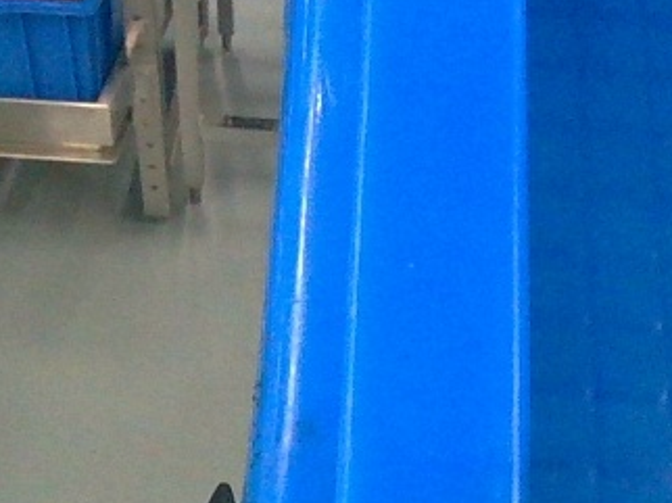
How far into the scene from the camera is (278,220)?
0.250 feet

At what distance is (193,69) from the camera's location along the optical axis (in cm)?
151.1

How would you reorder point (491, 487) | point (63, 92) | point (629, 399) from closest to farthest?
point (491, 487), point (629, 399), point (63, 92)

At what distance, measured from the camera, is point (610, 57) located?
0.285 m

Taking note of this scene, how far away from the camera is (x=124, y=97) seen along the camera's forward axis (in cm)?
140.1

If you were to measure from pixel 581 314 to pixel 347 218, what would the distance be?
0.193 metres

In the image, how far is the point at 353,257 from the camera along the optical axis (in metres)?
0.072

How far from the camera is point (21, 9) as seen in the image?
123.0cm

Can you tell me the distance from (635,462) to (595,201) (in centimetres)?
8.1

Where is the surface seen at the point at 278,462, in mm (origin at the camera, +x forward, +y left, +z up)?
(71, 5, -18)

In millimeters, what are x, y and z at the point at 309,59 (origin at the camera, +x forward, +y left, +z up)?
(81, 3, 18)

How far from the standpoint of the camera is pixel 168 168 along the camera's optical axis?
5.118 ft

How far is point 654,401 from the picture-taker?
0.782ft

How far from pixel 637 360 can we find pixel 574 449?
32mm

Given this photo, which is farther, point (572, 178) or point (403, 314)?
point (572, 178)

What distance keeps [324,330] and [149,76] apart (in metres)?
1.418

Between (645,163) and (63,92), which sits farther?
(63,92)

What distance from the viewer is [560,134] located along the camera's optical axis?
28.0 cm

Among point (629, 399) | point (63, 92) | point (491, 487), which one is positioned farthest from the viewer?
point (63, 92)

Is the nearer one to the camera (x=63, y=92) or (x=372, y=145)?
(x=372, y=145)

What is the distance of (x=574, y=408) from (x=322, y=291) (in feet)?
0.601

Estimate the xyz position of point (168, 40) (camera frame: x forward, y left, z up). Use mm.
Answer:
(1537, 303, 377)

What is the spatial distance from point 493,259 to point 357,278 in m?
0.011
